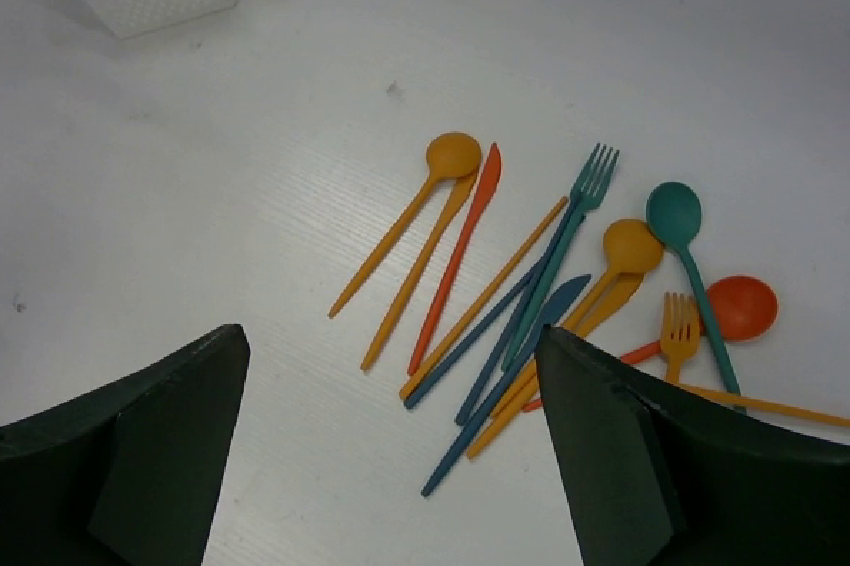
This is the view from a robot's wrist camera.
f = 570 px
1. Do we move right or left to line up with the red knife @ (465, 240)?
right
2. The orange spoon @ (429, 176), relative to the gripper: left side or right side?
right
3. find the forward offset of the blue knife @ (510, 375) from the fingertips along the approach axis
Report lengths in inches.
4.3 inches
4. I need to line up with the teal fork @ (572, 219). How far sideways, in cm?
right 13.0 centimetres
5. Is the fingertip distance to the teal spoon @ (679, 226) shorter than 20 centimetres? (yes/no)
no
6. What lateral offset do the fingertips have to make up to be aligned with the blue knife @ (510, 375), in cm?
right 8.2 centimetres
